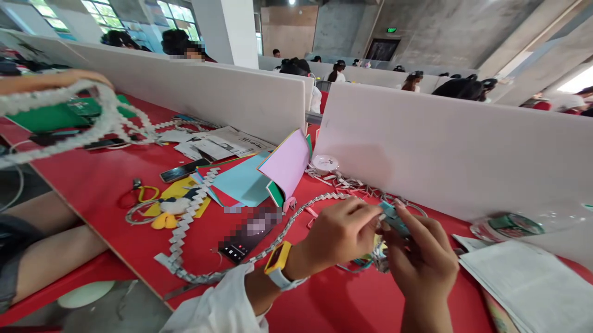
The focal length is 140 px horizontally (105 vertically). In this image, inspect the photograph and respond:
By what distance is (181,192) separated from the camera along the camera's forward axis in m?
0.48

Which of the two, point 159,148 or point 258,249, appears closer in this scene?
point 258,249

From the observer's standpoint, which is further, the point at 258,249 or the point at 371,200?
the point at 371,200

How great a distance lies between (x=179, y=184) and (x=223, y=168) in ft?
0.51

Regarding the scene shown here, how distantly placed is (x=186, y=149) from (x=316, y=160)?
58.3 cm

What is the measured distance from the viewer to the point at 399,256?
16.8 cm

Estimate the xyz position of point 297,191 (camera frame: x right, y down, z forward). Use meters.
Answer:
(-0.005, 0.110, 0.511)

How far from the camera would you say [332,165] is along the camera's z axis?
1.696ft

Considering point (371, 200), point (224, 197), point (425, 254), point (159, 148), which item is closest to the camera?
point (425, 254)

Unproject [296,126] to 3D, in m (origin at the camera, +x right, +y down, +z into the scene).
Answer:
(-0.012, -0.203, 0.541)

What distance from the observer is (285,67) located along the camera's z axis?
0.86 meters

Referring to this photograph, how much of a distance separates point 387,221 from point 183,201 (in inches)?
19.30

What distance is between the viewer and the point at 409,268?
6.27 inches

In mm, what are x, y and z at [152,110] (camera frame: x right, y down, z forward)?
(-981, -510, 970)

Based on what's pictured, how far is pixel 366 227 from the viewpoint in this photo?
18.2 cm

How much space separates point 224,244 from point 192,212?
0.495 feet

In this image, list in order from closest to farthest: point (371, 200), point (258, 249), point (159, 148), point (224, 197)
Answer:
point (258, 249)
point (224, 197)
point (371, 200)
point (159, 148)

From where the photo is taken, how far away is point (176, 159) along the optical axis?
606 millimetres

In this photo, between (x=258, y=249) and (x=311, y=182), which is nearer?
(x=258, y=249)

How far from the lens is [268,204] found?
45.0 cm

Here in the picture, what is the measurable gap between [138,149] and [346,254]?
3.074ft

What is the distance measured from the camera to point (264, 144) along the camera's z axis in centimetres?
71.9

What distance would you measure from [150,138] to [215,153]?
0.989 ft
